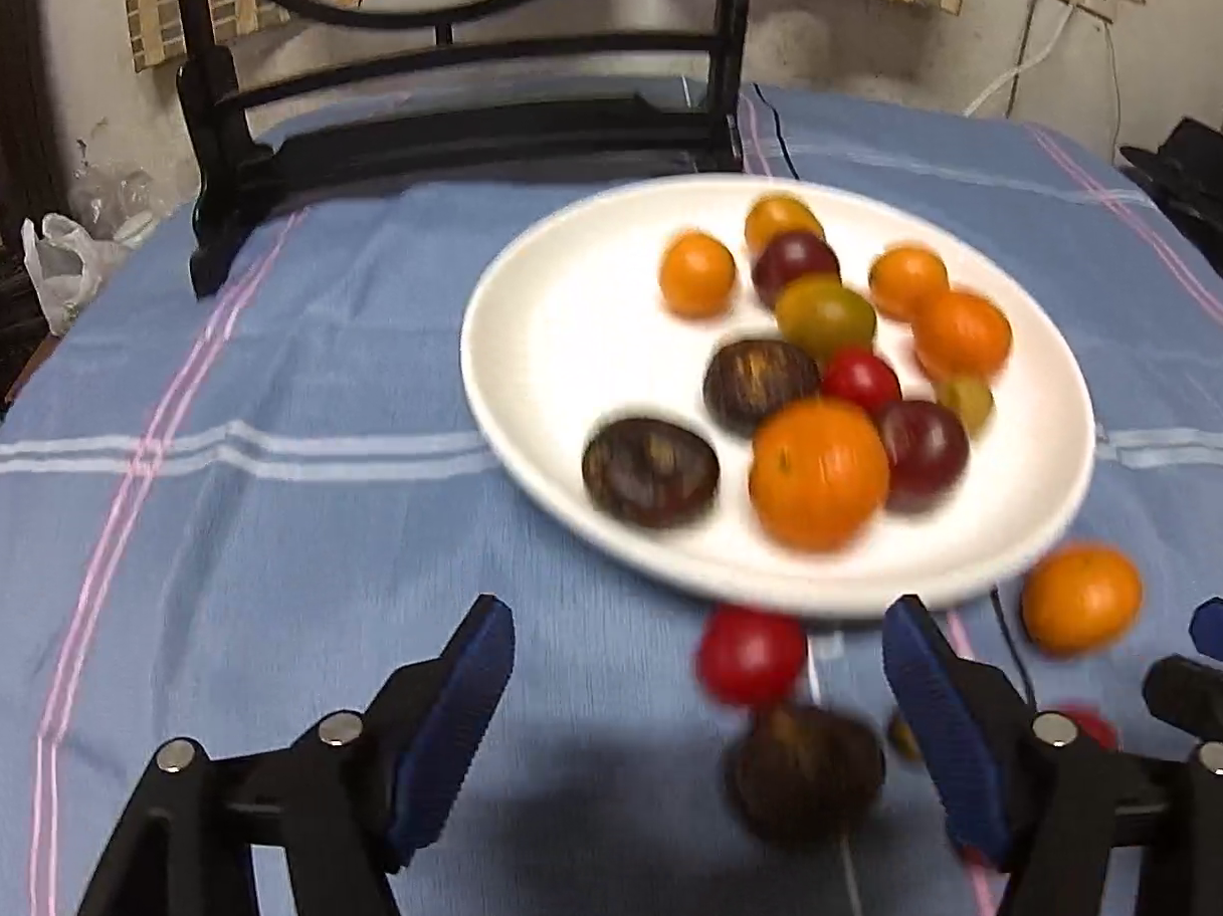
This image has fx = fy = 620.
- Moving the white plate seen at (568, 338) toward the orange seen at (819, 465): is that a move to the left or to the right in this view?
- right
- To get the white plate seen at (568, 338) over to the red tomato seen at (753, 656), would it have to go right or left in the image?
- right
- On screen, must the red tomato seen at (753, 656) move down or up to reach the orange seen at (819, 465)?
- up
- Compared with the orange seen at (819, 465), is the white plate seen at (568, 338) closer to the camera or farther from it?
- farther
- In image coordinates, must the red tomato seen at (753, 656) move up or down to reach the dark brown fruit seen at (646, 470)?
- up
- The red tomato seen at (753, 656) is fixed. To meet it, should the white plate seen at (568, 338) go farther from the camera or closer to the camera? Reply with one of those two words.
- closer
